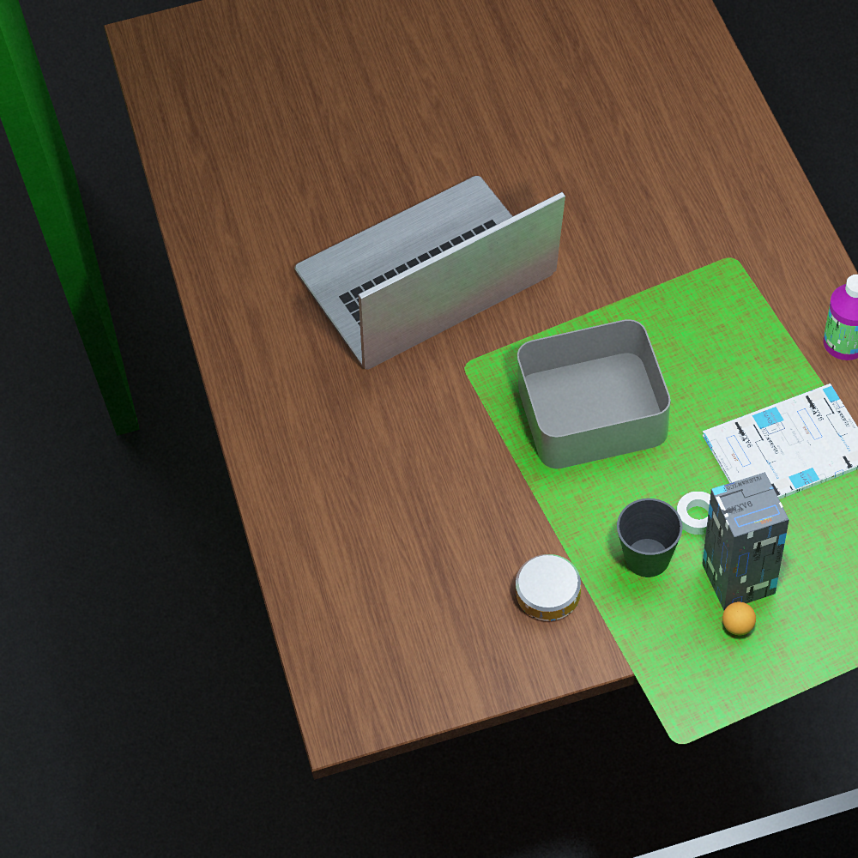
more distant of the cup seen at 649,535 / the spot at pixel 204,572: The spot at pixel 204,572.
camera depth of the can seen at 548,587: 2.5 meters.
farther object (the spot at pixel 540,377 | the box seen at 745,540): The spot at pixel 540,377.
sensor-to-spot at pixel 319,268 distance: 2.8 meters.
